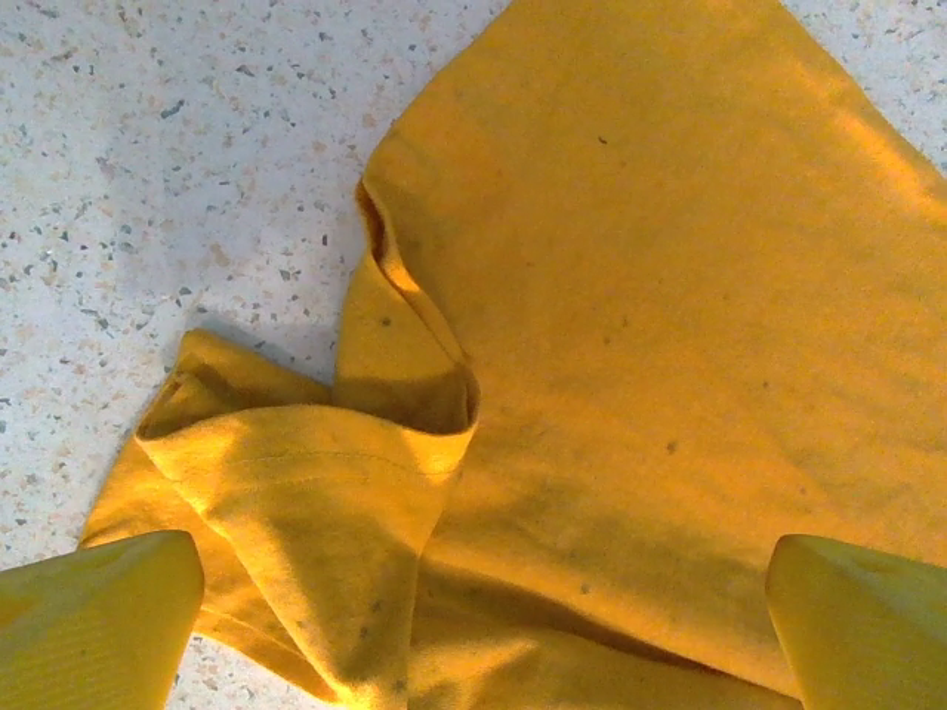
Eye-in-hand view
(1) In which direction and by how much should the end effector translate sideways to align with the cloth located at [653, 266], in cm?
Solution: 5.5 centimeters to the right
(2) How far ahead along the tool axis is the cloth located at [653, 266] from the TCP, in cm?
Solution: 11.2 centimeters
